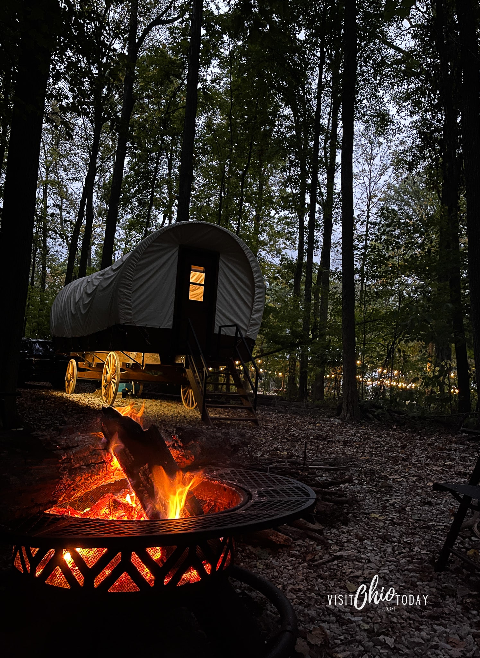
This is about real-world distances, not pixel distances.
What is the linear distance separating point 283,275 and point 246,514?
17.8 m

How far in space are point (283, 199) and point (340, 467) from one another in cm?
1411

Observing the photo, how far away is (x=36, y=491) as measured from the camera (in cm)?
177

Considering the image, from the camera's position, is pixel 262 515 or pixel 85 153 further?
pixel 85 153

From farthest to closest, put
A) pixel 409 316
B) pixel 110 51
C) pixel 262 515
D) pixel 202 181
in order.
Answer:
pixel 202 181, pixel 409 316, pixel 110 51, pixel 262 515

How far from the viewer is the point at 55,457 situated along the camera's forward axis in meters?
2.08

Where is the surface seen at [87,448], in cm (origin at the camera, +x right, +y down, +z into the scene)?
(-76, 60, 222)

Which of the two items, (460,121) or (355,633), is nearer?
(355,633)

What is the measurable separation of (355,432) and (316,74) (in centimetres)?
1447

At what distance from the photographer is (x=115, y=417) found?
7.47 ft

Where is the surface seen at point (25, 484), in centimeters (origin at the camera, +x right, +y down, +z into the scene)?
(-84, 61, 175)

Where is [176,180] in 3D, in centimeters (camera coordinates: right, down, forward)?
(-291, -685, 2050)

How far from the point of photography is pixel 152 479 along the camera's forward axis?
2.17 metres

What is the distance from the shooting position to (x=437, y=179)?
11.6 metres

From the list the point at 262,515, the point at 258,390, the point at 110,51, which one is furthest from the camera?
the point at 258,390

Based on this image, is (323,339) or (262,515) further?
(323,339)

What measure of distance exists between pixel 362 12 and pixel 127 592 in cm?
1444

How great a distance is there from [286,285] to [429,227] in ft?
35.4

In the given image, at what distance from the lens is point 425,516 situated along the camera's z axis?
370 cm

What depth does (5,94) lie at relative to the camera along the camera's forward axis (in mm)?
6082

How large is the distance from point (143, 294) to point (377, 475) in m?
5.50

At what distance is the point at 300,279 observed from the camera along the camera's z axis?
56.7 ft

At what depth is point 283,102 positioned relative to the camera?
1641 centimetres
